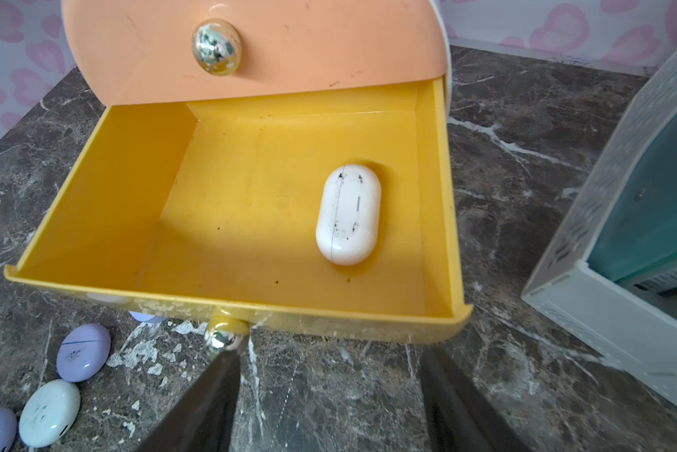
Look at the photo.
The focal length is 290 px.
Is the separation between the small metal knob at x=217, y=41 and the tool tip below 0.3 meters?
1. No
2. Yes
2. Yes
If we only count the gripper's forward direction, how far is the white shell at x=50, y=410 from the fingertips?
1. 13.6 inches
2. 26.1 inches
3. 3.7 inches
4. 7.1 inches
3. 3.7 inches
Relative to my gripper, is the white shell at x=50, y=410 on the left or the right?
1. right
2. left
2. left
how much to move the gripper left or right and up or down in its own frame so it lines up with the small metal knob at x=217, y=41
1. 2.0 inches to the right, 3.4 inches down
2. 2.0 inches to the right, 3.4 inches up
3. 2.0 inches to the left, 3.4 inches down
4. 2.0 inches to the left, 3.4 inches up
4. 2.0 inches to the left, 3.4 inches up
